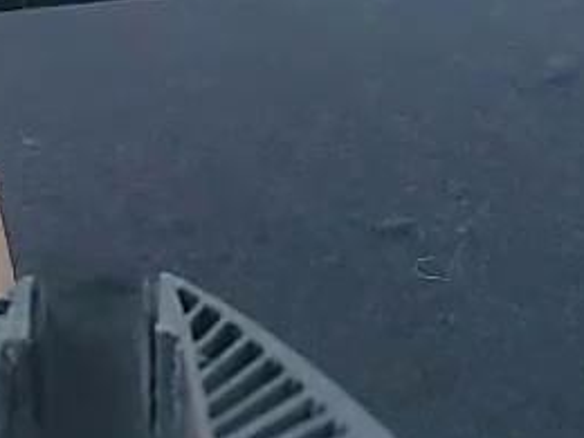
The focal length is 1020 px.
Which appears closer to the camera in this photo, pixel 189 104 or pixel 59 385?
pixel 59 385

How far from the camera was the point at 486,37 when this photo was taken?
0.36 metres

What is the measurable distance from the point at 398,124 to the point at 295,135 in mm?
33

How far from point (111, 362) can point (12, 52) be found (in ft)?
0.53

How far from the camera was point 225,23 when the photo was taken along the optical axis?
0.38 meters

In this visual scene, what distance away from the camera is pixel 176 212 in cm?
30.9

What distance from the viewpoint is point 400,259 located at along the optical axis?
291mm

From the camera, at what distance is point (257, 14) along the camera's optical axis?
38.5cm

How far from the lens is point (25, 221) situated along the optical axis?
0.31 metres

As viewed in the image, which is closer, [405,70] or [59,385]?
[59,385]

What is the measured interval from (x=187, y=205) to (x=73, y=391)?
0.240 feet

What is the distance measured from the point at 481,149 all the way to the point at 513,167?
0.038ft

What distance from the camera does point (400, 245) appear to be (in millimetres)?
295

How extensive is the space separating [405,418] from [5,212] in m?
0.14

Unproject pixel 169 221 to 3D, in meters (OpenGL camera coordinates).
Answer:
(-0.037, -0.001, -0.306)

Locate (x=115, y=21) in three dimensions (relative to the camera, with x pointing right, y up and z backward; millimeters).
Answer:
(-68, 77, -390)

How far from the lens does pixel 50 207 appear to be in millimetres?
314

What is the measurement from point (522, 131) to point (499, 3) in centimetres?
7.2

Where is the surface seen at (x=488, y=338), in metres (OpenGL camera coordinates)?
(0.048, -0.029, -0.270)

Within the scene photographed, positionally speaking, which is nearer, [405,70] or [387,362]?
[387,362]

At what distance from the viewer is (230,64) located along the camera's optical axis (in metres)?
0.36
